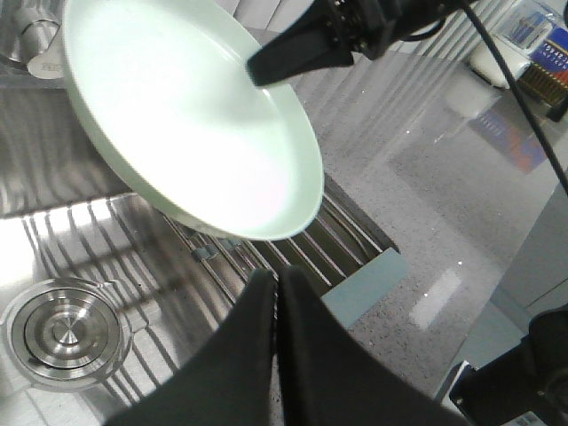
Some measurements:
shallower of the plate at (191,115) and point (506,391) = the plate at (191,115)
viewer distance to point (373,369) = 7.1 centimeters
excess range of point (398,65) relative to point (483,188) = 40.9 centimeters
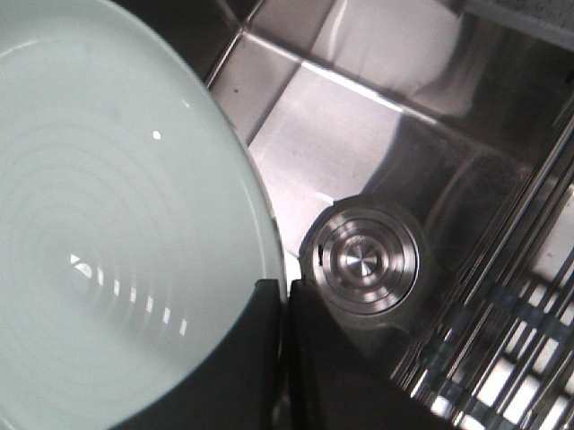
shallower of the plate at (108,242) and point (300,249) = the plate at (108,242)
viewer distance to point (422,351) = 26.6 centimeters
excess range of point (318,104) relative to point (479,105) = 13.6 centimeters
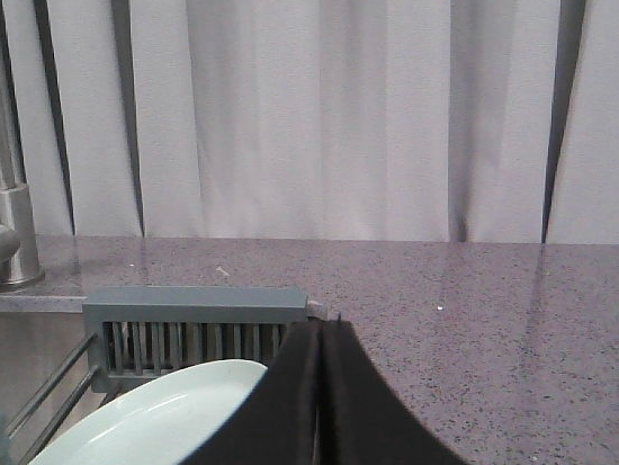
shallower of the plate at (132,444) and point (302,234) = the plate at (132,444)
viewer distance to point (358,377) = 9.1 centimeters
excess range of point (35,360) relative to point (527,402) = 17.2 centimeters
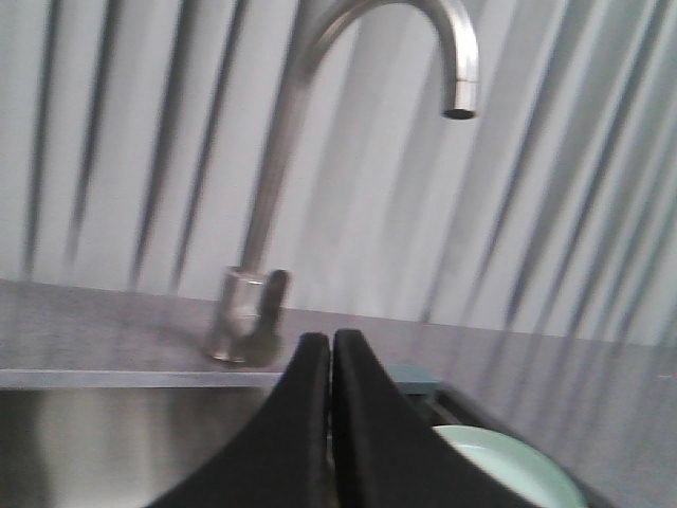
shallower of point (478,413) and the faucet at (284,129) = the faucet at (284,129)
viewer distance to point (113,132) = 57.6 centimeters
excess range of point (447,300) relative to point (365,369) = 84.6 centimeters
